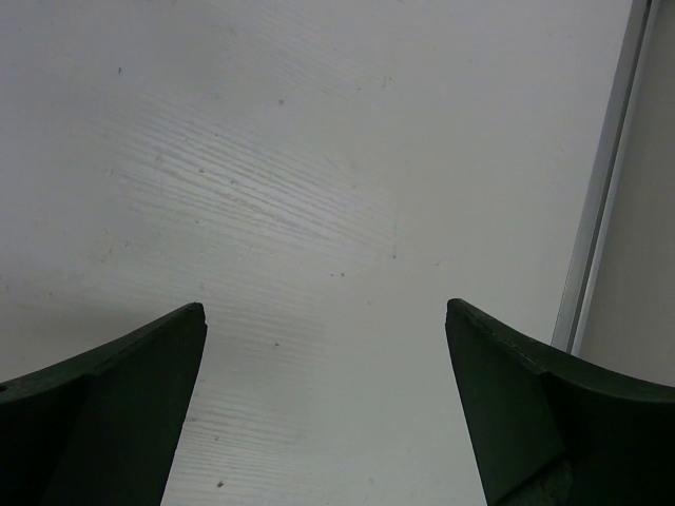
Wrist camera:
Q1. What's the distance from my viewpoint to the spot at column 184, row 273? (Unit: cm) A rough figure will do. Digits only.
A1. 23

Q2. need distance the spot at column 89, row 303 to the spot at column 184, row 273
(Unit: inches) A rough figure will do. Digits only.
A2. 2

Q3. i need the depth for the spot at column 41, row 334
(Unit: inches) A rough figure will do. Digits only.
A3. 8

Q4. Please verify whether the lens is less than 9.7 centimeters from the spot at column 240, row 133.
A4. No.

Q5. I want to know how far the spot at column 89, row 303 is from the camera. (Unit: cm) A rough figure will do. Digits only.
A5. 21

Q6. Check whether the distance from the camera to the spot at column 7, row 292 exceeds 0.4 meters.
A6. No.

